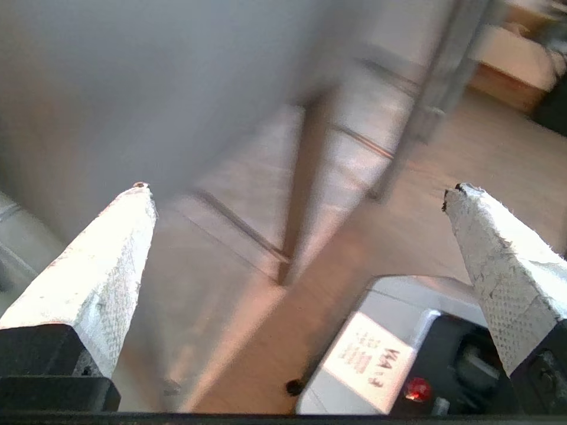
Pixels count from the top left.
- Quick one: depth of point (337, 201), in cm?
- 103.7 centimetres.
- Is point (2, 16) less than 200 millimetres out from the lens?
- Yes.
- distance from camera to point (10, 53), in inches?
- 5.0 inches.
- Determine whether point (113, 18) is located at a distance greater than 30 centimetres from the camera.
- No.
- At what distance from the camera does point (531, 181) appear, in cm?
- 127.7 centimetres.
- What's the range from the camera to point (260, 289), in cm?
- 82.1 centimetres.
